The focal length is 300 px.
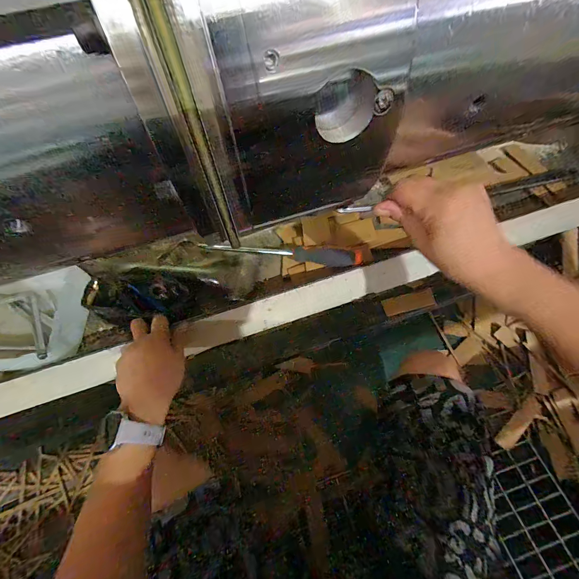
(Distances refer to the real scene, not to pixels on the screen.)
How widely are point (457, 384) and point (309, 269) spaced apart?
12.70 inches

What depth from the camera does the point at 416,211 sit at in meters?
0.251

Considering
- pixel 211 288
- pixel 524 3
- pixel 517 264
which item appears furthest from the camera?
pixel 211 288

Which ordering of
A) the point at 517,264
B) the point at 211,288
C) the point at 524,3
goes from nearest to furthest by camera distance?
the point at 517,264, the point at 524,3, the point at 211,288

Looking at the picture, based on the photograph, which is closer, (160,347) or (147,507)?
(147,507)

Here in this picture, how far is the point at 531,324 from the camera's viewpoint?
0.832ft

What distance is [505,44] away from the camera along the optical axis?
310 mm

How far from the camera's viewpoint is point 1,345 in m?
0.487

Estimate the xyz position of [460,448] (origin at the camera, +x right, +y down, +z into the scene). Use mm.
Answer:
(267, 248, 466)

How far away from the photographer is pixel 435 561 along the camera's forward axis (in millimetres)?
391

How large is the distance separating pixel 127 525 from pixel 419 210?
0.397 metres

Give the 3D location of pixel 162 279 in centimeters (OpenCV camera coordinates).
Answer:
(-19.7, -1.6, 46.6)

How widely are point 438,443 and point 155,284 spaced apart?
0.503 m

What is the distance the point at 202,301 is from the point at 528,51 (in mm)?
483

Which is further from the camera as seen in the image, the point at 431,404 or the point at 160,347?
the point at 431,404

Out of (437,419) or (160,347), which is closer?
(160,347)

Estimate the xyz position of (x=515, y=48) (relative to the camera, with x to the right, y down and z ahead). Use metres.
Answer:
(0.233, -0.249, 0.308)

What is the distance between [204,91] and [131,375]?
1.059ft

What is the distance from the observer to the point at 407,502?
1.427 feet

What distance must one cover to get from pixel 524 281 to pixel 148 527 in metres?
0.428

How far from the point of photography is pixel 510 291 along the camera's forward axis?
25.9 cm

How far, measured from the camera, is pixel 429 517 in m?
0.418

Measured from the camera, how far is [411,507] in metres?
0.430
